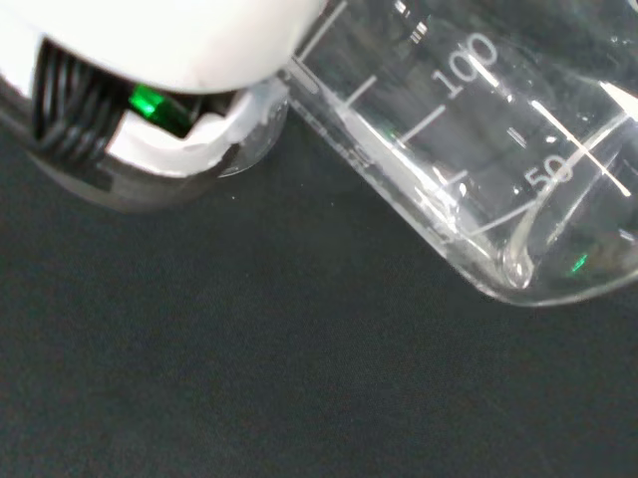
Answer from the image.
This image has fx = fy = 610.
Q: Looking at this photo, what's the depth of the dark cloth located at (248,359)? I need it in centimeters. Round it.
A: 22
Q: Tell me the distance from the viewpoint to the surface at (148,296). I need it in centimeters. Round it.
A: 22
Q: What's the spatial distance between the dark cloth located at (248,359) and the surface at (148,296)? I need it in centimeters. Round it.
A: 4
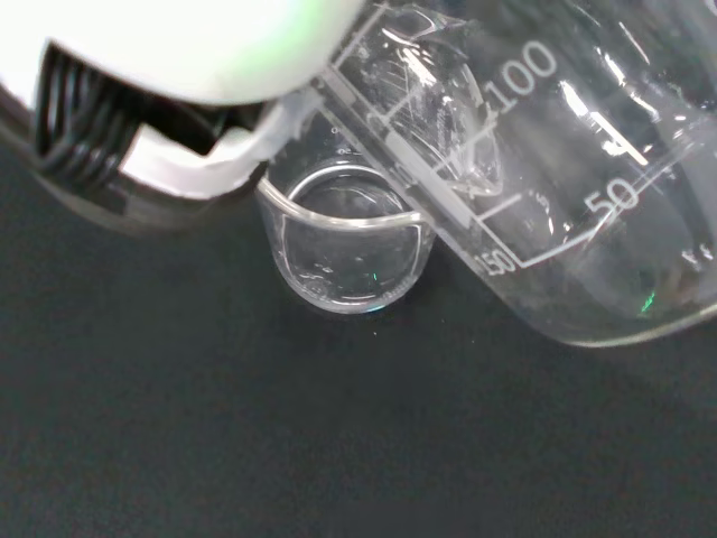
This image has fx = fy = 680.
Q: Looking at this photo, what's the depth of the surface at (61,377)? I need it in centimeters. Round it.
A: 26
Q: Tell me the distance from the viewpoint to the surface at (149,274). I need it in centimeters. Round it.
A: 28
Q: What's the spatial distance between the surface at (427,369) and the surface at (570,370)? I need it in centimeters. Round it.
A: 6
